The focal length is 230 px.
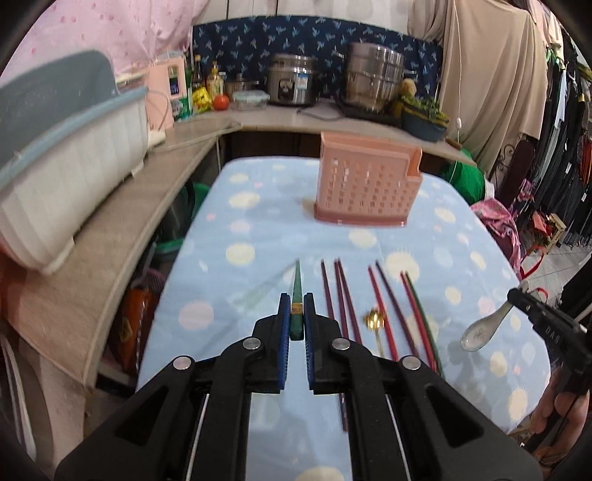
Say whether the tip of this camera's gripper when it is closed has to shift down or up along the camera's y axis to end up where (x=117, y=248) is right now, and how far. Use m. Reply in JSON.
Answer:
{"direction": "up", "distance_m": 0.023}

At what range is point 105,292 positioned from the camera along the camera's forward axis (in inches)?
7.54

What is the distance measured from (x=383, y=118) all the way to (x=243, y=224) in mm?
852

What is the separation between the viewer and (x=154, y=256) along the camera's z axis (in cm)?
52.7

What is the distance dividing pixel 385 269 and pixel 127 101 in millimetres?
523

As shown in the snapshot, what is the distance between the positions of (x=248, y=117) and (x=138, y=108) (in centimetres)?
53.3

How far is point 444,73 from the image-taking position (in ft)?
2.705

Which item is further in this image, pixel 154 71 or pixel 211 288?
pixel 154 71

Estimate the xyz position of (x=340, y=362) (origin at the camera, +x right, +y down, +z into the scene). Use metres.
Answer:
(0.015, 0.043, 0.070)

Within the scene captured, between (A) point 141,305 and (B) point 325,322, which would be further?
(A) point 141,305

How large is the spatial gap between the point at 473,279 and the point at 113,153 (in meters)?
0.675

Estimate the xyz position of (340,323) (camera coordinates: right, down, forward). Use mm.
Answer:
(55, 105, 269)

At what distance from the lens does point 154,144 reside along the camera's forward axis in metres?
0.480

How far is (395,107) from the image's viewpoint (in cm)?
87.1

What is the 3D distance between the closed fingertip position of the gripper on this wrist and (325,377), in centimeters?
6.8

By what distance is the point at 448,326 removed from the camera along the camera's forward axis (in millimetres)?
261

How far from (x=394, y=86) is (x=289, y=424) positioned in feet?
3.738

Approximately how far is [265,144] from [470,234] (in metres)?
0.784

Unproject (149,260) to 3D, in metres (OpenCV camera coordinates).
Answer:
(-0.375, 0.052, 0.490)

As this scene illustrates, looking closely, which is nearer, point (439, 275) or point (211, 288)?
point (211, 288)

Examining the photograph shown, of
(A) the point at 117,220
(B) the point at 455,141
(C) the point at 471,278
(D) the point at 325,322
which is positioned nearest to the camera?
(D) the point at 325,322

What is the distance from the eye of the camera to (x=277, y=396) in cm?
20.0

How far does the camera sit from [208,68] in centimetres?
84.2

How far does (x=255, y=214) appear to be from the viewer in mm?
410

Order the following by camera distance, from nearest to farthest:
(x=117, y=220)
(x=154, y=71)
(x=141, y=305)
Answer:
(x=117, y=220)
(x=141, y=305)
(x=154, y=71)

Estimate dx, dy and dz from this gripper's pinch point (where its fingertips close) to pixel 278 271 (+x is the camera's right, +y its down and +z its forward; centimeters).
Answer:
(-2.6, 1.1, 19.1)

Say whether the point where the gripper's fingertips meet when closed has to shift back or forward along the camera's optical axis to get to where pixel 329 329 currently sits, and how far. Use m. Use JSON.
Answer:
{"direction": "back", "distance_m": 0.042}
